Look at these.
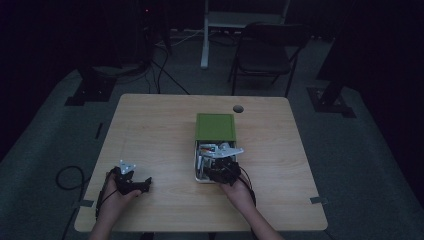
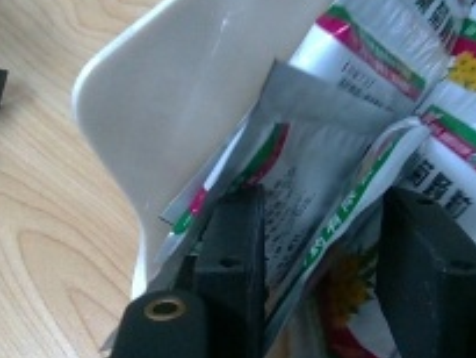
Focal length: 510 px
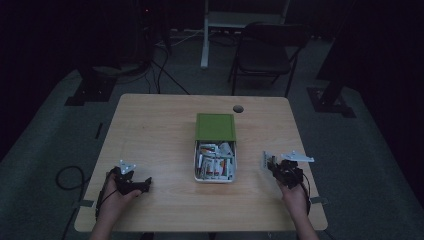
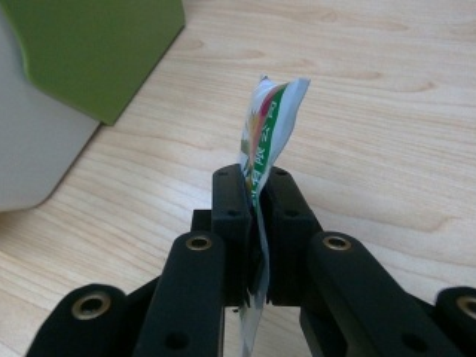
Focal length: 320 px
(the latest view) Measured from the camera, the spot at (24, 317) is 15.2 centimeters away.
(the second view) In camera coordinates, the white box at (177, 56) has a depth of 10.7 centimeters.
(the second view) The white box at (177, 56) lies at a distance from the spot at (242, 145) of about 2.8 centimeters.
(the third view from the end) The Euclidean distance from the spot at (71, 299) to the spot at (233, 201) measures 12.6 centimeters.
